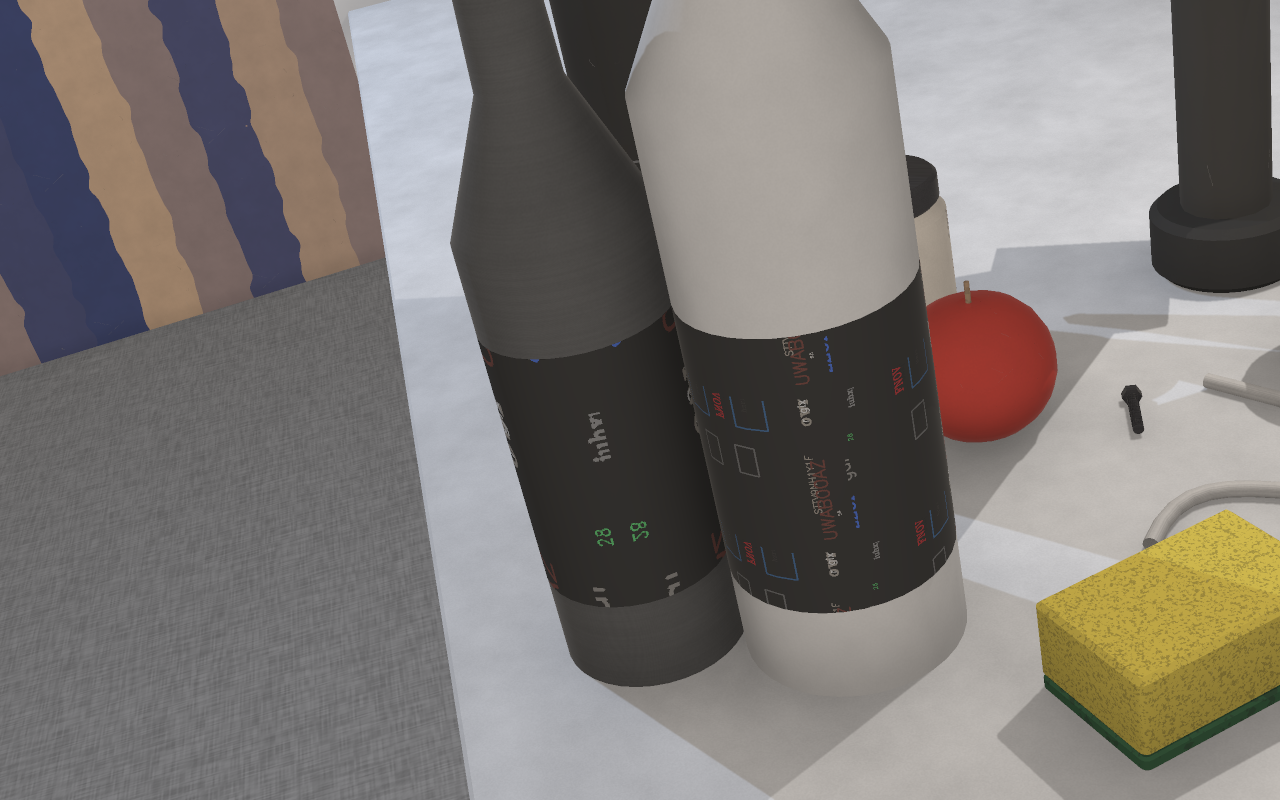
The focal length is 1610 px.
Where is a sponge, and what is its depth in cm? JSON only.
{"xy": [1170, 639], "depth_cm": 53.6}
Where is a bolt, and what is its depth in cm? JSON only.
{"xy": [1132, 402], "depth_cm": 72.3}
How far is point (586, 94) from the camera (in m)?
0.713
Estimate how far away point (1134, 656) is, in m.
0.532
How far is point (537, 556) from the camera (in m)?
0.727
